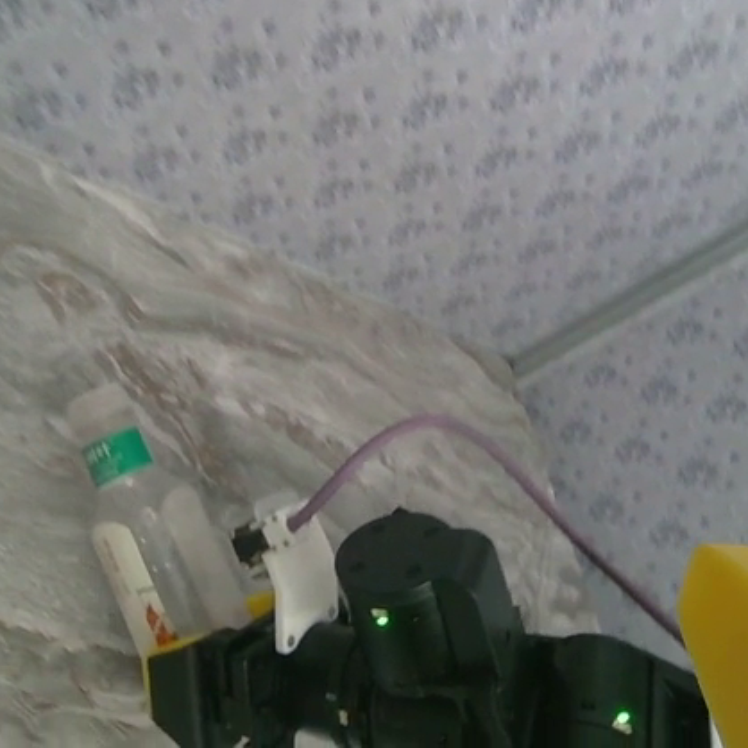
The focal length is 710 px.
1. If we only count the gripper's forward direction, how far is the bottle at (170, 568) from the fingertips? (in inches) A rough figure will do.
About 10 inches.
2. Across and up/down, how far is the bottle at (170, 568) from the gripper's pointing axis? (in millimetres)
Move 95 millimetres to the left and 250 millimetres down.
